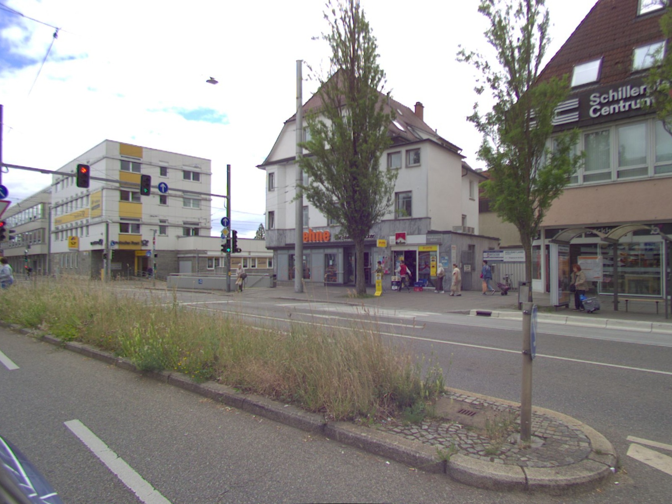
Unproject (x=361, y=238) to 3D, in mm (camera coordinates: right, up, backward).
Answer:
(1271, 650, -20416)

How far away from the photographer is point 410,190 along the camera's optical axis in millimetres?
24104

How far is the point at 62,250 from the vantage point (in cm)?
5776

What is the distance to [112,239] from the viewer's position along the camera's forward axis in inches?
1824

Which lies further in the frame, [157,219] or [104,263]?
[157,219]

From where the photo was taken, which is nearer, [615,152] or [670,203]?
[670,203]

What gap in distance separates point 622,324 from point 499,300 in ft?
24.4

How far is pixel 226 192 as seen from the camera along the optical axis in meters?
26.0

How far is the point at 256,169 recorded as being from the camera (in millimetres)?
33507

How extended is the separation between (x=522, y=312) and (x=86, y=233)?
169 ft

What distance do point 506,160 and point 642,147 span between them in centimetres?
733

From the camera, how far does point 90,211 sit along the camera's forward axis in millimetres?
49691

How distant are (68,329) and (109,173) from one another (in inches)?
1738

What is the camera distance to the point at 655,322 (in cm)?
1069

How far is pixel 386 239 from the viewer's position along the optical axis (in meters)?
25.1

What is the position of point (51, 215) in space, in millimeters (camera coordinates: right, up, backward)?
(-41837, 5227, -62800)

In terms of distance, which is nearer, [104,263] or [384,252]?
[384,252]

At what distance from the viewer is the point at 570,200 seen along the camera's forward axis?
17950mm

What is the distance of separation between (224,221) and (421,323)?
17512 mm

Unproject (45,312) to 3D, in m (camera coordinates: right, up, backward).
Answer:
(-5.98, -1.21, -8.82)

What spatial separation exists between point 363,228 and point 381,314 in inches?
272

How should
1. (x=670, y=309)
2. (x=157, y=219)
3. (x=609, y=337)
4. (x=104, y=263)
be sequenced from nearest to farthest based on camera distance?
(x=609, y=337) → (x=670, y=309) → (x=104, y=263) → (x=157, y=219)

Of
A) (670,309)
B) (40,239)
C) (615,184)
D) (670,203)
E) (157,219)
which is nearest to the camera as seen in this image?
(670,309)
